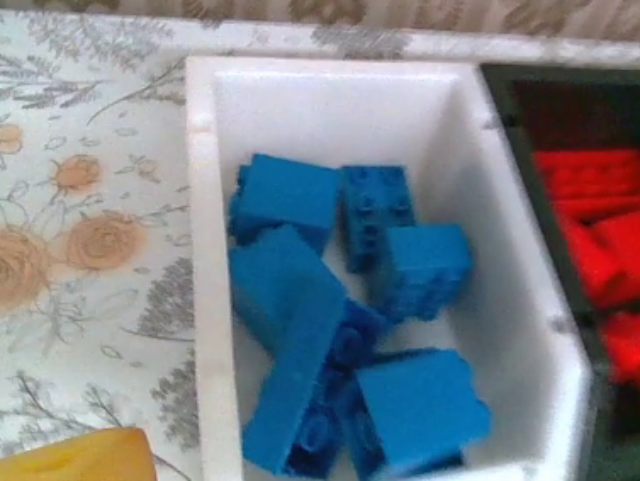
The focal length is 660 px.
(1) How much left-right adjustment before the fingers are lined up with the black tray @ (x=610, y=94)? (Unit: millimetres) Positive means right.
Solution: +92
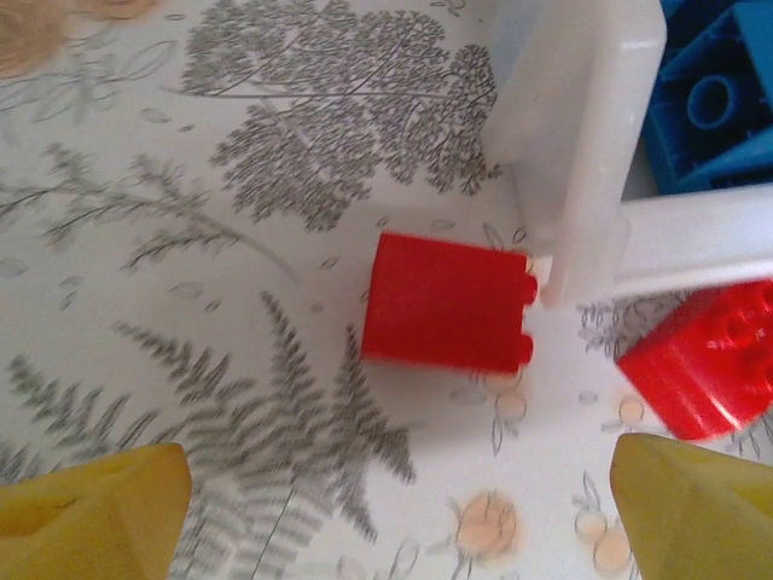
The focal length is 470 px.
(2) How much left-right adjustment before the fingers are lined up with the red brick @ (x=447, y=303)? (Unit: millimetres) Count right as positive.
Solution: +12
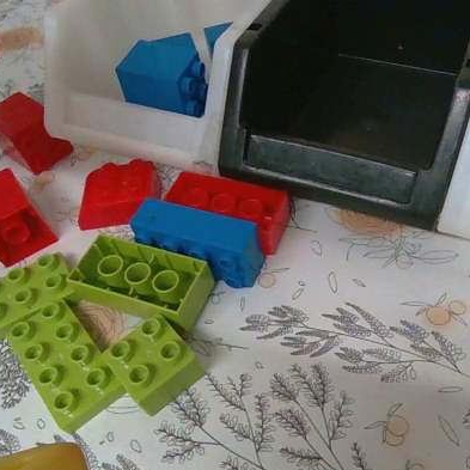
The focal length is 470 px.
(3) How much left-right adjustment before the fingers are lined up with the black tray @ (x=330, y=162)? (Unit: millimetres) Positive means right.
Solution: +14
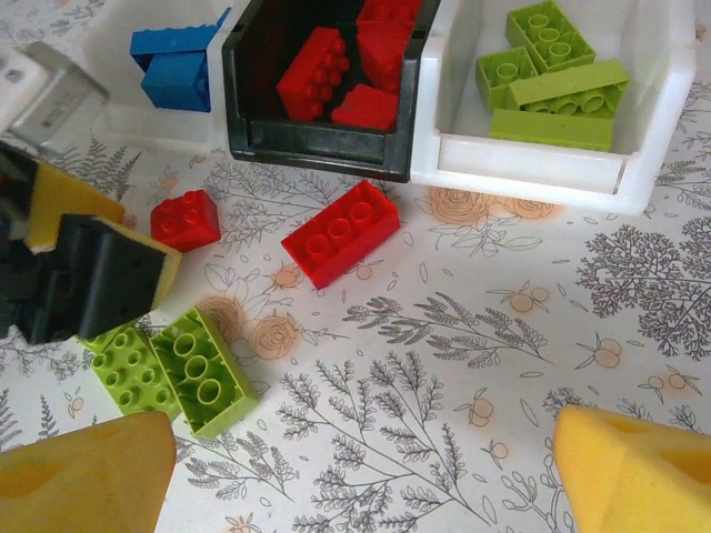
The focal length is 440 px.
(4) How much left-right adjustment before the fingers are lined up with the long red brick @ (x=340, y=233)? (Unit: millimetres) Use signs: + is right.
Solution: -10
